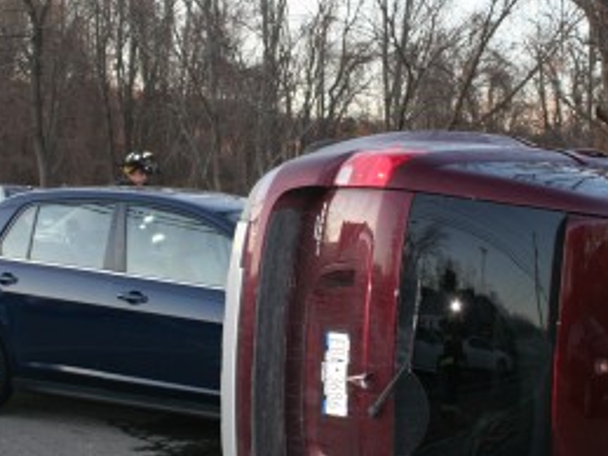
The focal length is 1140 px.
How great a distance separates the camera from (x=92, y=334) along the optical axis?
711cm

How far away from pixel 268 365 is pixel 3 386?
12.8 feet

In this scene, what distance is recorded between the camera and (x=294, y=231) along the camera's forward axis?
4062mm

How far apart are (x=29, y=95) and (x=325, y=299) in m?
41.5

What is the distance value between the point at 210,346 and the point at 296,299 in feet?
9.22

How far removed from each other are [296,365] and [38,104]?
106 ft

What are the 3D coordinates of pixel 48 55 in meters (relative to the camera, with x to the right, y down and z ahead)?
(-9.14, -6.17, 40.48)

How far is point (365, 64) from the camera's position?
25712 mm

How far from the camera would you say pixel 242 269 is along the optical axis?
165 inches

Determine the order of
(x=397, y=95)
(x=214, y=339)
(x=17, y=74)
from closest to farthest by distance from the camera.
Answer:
(x=214, y=339), (x=397, y=95), (x=17, y=74)

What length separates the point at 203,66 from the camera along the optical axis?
26.8m

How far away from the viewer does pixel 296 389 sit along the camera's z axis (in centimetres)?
403

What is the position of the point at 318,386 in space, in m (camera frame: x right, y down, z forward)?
(0.05, 0.54, 3.95)

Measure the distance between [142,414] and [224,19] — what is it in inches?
765

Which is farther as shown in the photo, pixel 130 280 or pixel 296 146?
pixel 296 146

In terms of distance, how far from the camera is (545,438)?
145 inches

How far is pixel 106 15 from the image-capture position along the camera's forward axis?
117 feet

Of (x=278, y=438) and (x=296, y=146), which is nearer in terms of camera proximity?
(x=278, y=438)

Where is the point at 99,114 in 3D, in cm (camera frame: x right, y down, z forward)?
(-749, -418, 4162)

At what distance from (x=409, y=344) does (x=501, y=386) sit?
33 cm

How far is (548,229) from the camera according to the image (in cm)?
374

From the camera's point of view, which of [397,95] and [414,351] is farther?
[397,95]

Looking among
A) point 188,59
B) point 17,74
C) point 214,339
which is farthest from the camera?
point 17,74
